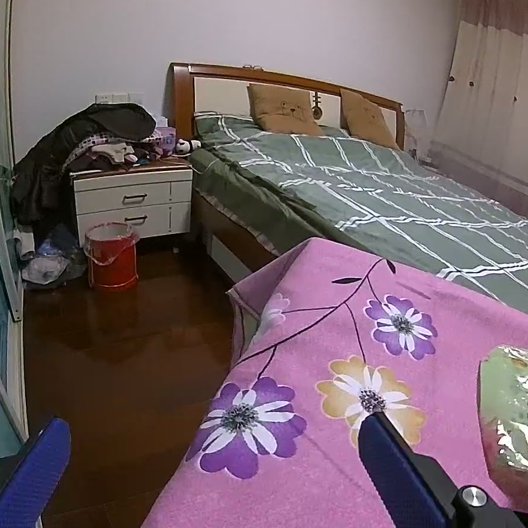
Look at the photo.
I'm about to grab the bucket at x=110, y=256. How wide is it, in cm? ~21.6 cm
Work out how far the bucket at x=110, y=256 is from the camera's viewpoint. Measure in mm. ~1577 mm
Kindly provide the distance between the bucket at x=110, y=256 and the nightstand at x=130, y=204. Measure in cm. ~30.2 cm
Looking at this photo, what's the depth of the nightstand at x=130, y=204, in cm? ~168.7 cm
